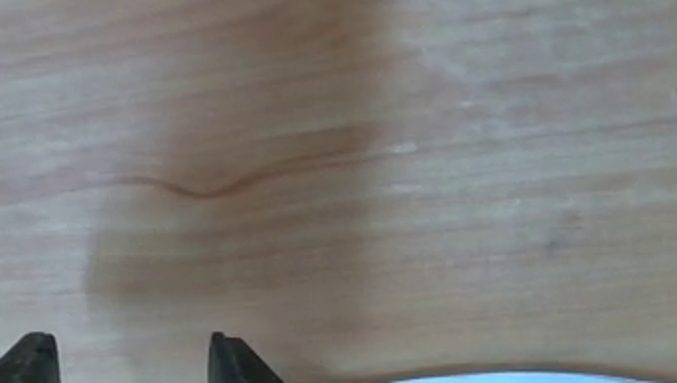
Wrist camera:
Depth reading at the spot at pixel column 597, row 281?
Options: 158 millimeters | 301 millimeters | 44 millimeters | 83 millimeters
158 millimeters
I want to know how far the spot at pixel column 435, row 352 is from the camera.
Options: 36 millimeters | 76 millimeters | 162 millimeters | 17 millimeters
162 millimeters
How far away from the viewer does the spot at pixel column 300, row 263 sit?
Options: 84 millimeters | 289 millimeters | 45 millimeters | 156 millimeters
156 millimeters
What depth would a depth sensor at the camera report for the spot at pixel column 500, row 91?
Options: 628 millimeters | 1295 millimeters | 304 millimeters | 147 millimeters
147 millimeters
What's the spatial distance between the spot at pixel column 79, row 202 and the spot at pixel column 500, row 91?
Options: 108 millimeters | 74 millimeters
74 millimeters
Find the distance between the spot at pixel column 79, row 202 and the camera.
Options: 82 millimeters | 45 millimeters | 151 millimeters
151 millimeters
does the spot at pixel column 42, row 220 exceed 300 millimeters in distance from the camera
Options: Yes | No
No
